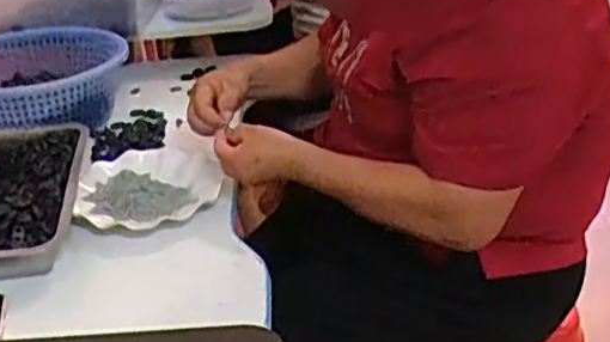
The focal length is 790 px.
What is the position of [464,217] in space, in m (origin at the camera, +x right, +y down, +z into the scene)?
(0.161, 0.046, 0.812)

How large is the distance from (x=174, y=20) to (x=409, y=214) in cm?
79.9

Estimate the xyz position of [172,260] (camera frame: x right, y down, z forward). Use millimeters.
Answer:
(-143, 96, 852)

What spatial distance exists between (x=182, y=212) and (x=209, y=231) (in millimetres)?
41

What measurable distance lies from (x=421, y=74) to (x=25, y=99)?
586mm

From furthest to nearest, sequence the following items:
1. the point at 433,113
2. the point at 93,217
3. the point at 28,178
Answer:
1. the point at 28,178
2. the point at 93,217
3. the point at 433,113

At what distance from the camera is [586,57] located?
0.81 metres

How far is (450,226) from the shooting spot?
2.704 ft

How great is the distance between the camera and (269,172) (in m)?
0.85

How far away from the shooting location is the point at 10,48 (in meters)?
1.26

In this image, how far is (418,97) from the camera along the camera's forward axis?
0.82m

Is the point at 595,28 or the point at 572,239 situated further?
the point at 572,239

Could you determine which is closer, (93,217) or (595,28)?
(595,28)

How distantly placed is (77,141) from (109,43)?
0.869 ft

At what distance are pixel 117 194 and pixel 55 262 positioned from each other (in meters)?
0.12

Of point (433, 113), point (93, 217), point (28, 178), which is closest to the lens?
point (433, 113)

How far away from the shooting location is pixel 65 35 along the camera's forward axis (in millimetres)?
1255

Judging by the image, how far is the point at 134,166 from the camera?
40.11 inches

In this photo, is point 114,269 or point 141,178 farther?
point 141,178

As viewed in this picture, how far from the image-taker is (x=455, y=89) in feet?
2.59

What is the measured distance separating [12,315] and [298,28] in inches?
46.14

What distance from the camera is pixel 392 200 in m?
0.81

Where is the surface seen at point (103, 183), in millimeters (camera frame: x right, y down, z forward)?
(-257, 16, 998)
